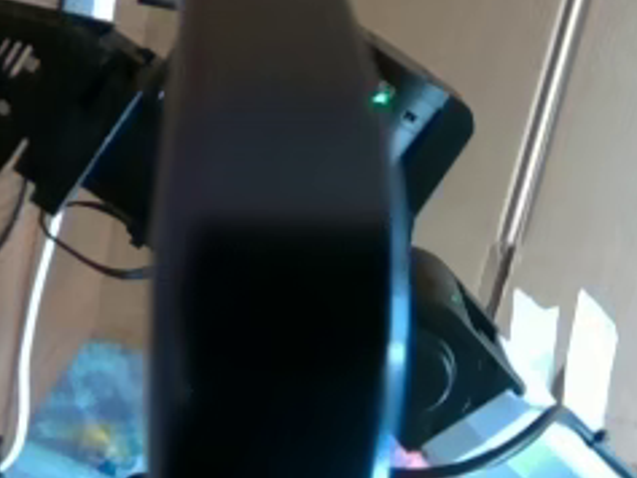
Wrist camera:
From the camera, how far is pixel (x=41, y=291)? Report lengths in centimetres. approximately 69.0 cm
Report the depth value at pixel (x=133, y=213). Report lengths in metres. approximately 0.359 m
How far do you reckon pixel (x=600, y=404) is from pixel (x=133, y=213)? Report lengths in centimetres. approximately 81.5 cm
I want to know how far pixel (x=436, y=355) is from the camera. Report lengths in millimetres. approximately 373 mm
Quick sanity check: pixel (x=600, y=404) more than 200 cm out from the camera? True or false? false
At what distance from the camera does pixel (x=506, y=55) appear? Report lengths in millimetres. approximately 952 mm
